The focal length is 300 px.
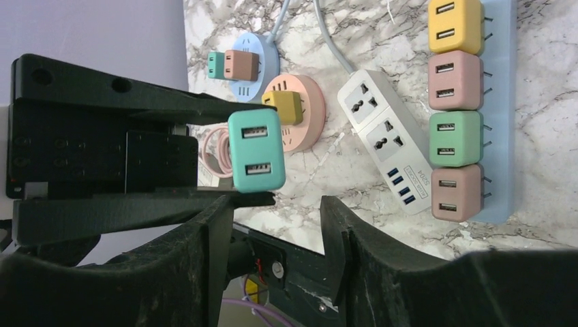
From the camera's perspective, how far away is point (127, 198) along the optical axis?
0.152 meters

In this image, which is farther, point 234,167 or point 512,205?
point 512,205

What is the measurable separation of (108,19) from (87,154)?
24.78 inches

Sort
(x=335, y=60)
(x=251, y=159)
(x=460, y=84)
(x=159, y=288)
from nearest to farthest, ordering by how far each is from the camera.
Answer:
(x=159, y=288)
(x=251, y=159)
(x=460, y=84)
(x=335, y=60)

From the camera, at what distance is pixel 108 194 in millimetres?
158

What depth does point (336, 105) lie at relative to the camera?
38.2 centimetres

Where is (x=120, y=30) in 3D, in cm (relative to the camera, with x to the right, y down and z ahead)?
(-37.8, -29.8, 64.6)

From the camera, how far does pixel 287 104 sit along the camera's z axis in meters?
0.371

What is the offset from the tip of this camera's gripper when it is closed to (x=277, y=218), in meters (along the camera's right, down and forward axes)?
(-0.016, 0.071, 0.349)

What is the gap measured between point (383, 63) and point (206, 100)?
0.784 ft

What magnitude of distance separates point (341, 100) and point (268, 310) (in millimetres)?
402

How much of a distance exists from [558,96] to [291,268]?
397mm

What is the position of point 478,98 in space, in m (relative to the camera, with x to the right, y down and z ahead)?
(0.143, -0.051, 0.223)

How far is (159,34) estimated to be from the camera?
27.56 inches

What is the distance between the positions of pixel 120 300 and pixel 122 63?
74.0 centimetres

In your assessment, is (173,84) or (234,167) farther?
(173,84)

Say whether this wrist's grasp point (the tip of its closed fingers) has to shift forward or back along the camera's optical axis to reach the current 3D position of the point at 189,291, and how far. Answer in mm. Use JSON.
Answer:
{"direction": "back", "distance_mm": 70}

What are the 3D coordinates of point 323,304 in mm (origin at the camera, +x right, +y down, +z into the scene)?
(47, 203, 431)

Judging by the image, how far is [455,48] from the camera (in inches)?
8.17

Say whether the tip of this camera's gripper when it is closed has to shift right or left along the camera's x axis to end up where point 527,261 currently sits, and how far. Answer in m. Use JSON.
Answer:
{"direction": "right", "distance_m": 0.035}

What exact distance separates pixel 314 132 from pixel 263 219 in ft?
0.697

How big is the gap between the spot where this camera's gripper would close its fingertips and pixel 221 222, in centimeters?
3.8

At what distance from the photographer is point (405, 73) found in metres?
0.309

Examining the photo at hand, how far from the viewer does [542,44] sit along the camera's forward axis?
0.740ft

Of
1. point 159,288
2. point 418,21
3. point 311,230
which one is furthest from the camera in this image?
point 311,230

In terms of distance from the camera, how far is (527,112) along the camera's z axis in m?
0.236

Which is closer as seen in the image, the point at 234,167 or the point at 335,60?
the point at 234,167
